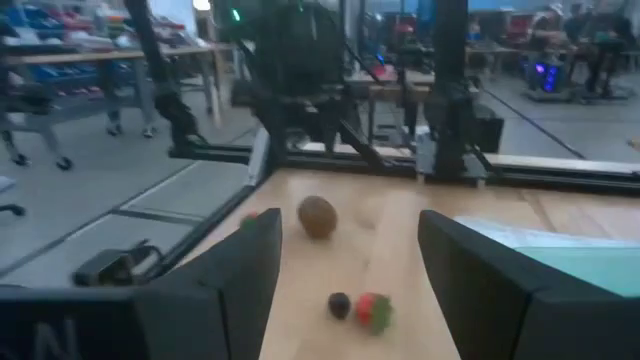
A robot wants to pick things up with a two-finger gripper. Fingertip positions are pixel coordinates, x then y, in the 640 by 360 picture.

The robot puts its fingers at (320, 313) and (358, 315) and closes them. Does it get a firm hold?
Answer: No

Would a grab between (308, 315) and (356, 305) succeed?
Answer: No

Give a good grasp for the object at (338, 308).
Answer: [[324, 331], [356, 292]]

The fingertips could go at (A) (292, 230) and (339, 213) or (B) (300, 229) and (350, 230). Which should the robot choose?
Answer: A

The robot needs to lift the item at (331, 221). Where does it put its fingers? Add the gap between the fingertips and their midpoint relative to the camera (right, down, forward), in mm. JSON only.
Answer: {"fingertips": [[291, 222], [343, 221]], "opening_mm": 75, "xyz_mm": [-3, 65, 462]}

